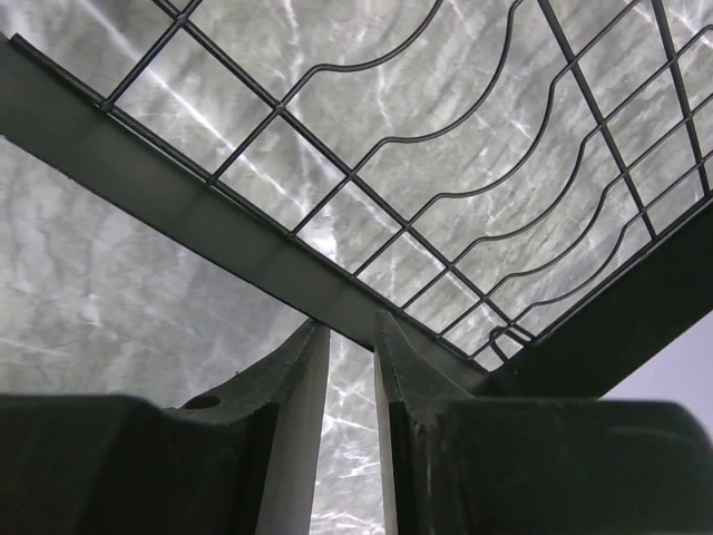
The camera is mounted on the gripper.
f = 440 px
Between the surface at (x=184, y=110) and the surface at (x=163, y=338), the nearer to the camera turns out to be the surface at (x=184, y=110).
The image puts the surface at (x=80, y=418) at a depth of 33mm.
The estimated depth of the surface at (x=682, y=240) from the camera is 249mm.
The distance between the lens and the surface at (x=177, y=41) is 142mm.
